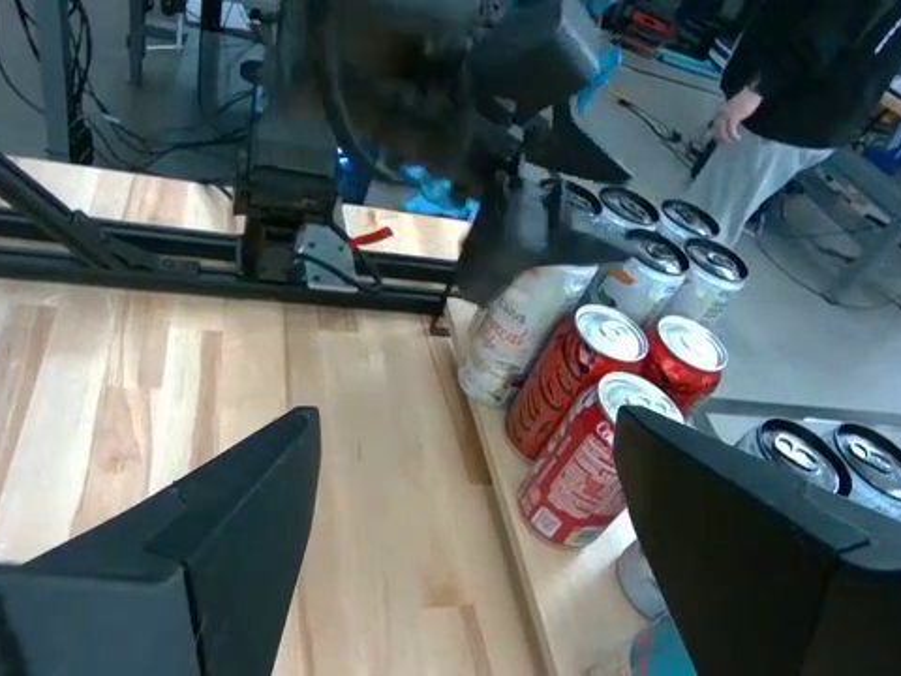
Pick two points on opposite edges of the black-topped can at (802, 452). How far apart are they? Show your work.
Real span ≈ 5.6 cm
Edge pixels: (753, 429), (849, 475)
Span in the image = √((849 − 753)² + (475 − 429)²) = 106 px
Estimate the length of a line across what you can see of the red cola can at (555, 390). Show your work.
Real span ≈ 12.7 cm
Edge pixels: (509, 437), (627, 319)
Span in the image = √((627 − 509)² + (437 − 319)²) = 167 px
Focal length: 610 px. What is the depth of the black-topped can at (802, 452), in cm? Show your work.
Distance = focal length × real span / span in the image = 610 × 5.6 / 106 = 32.2 cm
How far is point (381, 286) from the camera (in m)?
0.62
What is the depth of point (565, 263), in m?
0.35
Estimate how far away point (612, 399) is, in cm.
36.7
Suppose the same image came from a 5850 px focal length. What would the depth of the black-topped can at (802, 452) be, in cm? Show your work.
Distance = focal length × real span / span in the image = 5850 × 5.6 / 106 = 309.1 cm
